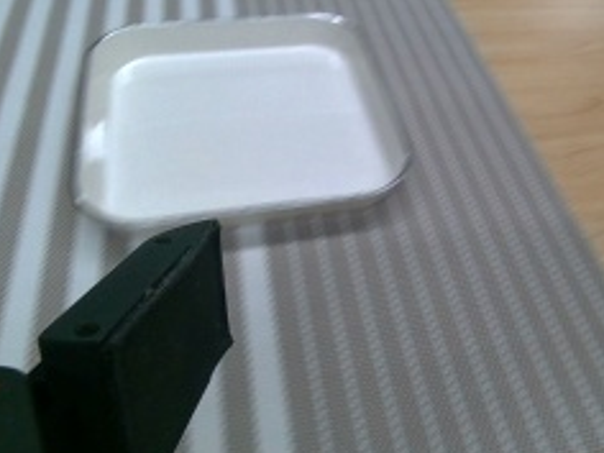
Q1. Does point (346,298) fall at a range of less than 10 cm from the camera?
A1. Nope.

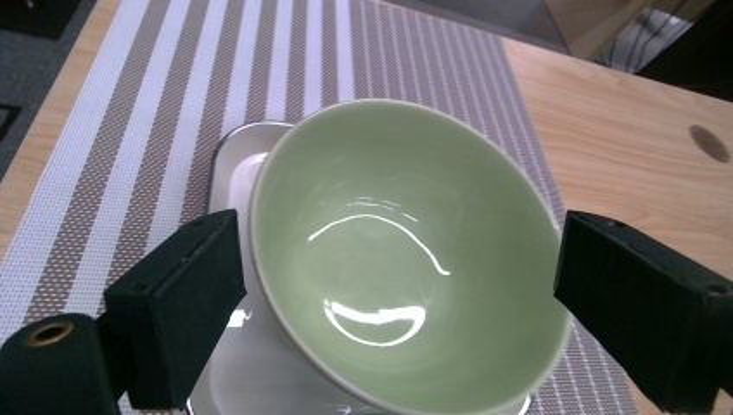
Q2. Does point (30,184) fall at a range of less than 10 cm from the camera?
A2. Nope.

